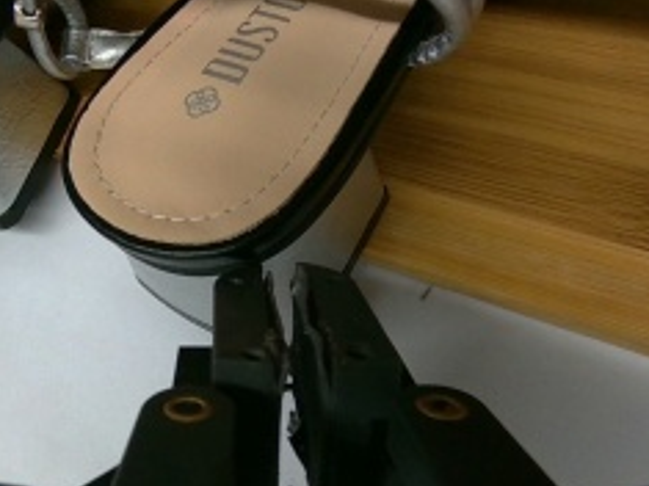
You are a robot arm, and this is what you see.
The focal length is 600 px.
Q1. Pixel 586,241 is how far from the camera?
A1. 14.6 cm

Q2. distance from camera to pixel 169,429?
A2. 6.4 cm

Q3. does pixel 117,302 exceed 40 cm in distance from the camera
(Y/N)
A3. N

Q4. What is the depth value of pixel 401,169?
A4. 16.4 cm

